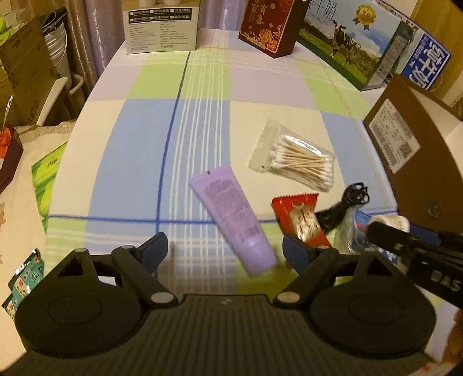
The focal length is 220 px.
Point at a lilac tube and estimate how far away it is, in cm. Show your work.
Pixel: (216, 187)
Edge pixels: (219, 228), (252, 211)
Apparent size = sqrt((252 - 219)^2 + (228 - 211)^2) = 37 px
Physical size: about 3.4 cm
Depth = focal length * physical size / apparent size = 220 * 3.4 / 37 = 20.2 cm
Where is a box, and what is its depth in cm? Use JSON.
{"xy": [158, 28], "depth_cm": 29.1}
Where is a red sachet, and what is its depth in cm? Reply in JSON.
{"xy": [295, 212], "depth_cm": 19.9}
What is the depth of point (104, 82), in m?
0.28
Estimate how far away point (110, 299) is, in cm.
5.4
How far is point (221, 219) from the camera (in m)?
0.19
